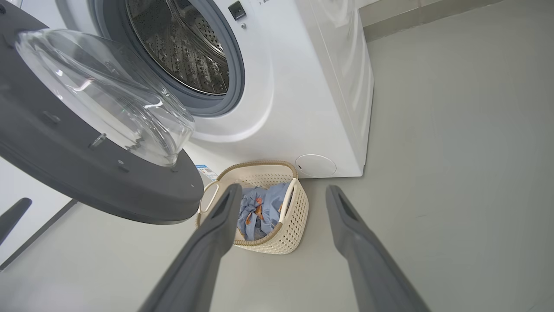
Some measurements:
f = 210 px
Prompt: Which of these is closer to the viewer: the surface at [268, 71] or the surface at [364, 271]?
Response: the surface at [364, 271]

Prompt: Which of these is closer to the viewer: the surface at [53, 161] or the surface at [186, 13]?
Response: the surface at [53, 161]

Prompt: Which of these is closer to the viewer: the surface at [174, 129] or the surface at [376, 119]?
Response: the surface at [174, 129]

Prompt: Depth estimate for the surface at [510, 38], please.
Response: 62.3 cm

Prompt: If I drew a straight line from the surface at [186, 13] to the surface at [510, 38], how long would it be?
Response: 98.4 cm

